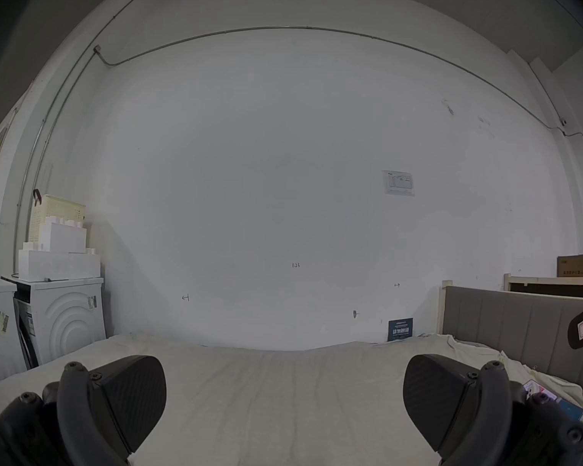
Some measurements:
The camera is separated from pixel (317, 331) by 111 cm.
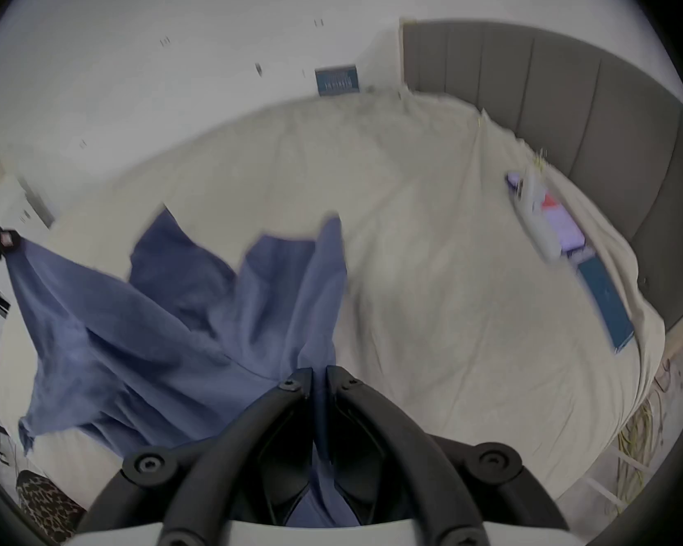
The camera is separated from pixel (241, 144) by 50 cm.
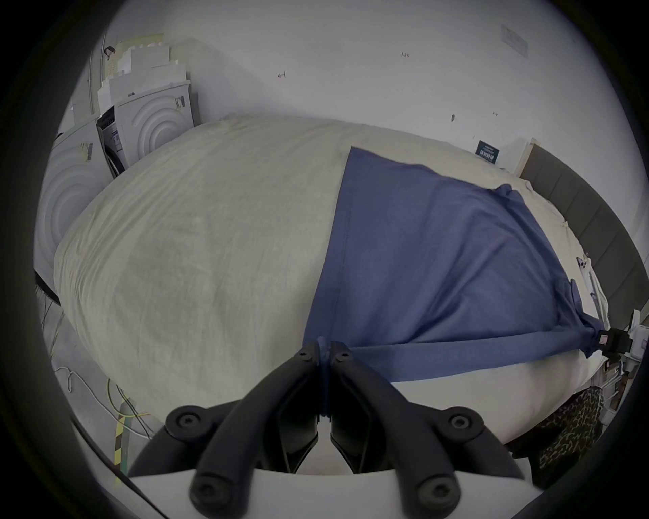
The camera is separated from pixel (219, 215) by 24 cm.
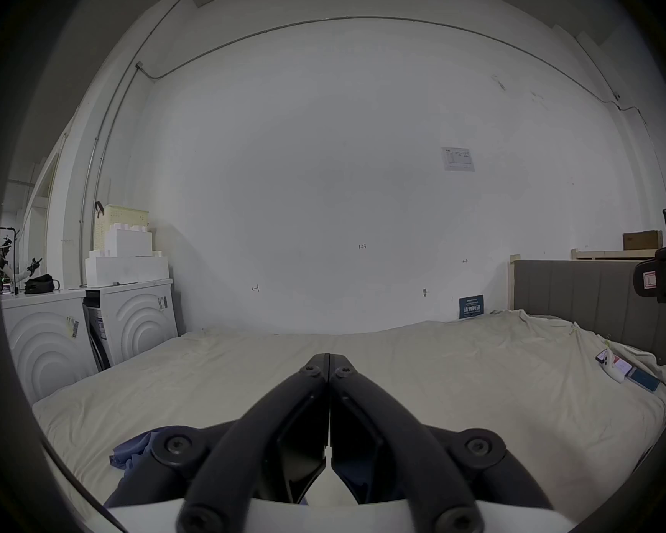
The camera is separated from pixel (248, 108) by 121 cm.
